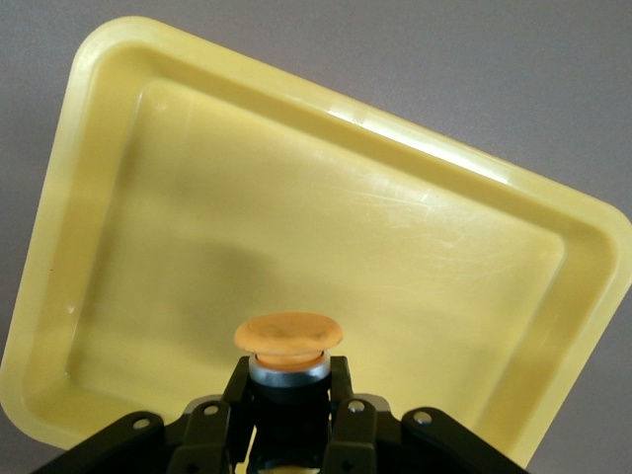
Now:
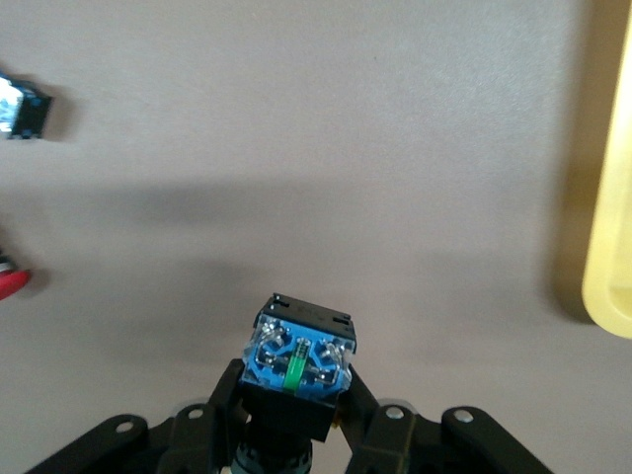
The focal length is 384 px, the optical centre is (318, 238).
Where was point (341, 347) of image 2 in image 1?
moved
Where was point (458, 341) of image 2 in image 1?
out of view
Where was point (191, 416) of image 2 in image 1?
on the gripper
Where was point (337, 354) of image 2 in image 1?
moved
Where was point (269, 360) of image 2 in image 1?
moved
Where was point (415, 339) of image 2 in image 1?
out of view
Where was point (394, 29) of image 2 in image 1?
out of view
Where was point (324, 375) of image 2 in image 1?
moved
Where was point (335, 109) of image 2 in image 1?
out of view
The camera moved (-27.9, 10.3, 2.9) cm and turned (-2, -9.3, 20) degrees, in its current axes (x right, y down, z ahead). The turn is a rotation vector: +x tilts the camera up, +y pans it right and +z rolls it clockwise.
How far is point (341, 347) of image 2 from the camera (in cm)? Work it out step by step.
Match in image 1: it moved, so can't triangulate
Estimated depth ≈ 12.8 cm
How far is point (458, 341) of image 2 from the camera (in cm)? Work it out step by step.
Match in image 1: out of view, so can't triangulate
Estimated depth ≈ 27.7 cm
